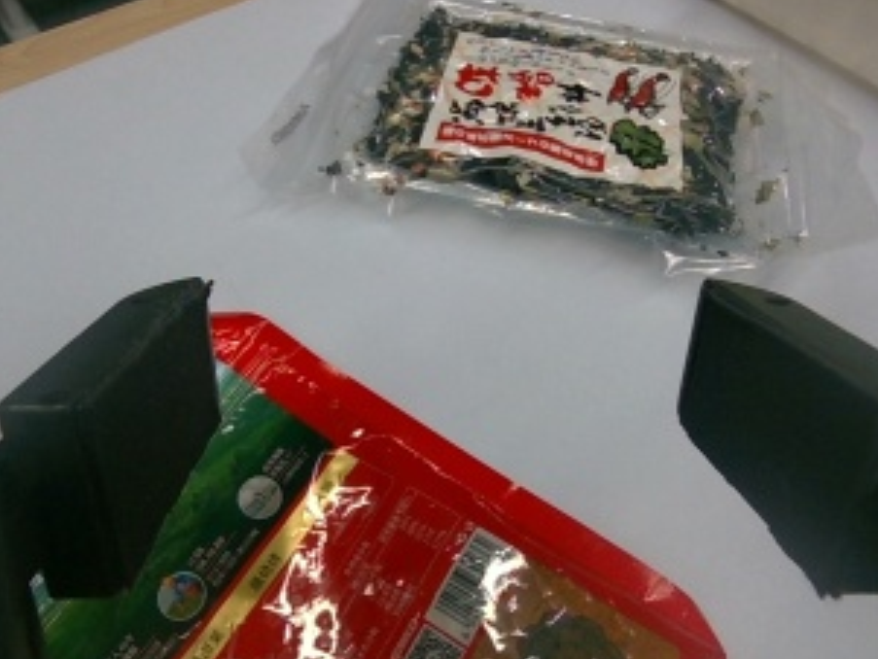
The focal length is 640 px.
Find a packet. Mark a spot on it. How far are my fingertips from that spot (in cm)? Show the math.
Where the fingertips would meet: pixel (438, 317), depth ~ 10.8 cm
Packet: pixel (509, 106), depth ~ 30.5 cm
Forward = object depth - fingertip depth = 30.5 - 10.8 = 19.7 cm
Right of the fingertips ~ 4.3 cm
Down from the fingertips ~ -11.0 cm
Distance = sqrt(forward**2 + right**2 + down**2) = sqrt(19.7**2 + 4.3**2 + (-11.0)**2) = 23.0 cm
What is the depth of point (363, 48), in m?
0.333
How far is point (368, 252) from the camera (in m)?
0.273
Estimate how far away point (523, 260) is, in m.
0.274
